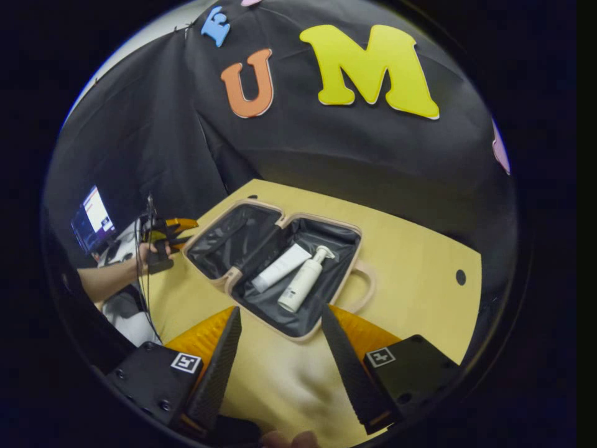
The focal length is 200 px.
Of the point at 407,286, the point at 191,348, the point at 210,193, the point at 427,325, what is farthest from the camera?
the point at 210,193

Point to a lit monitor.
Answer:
(95, 218)

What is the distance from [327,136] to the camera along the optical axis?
581 millimetres

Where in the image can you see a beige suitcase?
[227, 240]

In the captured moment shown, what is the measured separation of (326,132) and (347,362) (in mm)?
637

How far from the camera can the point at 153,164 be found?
28.66 inches

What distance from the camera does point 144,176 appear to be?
2.523ft

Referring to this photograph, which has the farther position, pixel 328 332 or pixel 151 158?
pixel 151 158

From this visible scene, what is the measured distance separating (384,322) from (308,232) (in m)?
0.321

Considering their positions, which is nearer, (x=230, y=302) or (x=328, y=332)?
(x=328, y=332)

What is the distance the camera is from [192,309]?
0.413m

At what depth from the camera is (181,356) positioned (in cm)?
6.1

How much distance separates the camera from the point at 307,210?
0.652 meters

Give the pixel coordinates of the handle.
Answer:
(371, 279)

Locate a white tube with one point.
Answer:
(281, 266)

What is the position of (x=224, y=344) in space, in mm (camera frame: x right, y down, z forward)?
(-38, 72, 85)

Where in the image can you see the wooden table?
(415, 261)

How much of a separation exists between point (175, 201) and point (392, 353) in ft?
3.458

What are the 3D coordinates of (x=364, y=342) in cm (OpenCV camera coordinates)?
(3.8, 7.0, 8.8)

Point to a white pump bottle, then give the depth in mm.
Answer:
[303,283], 412 mm

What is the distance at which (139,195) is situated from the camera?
842 millimetres

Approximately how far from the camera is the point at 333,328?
0.113 metres

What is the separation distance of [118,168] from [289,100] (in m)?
0.929
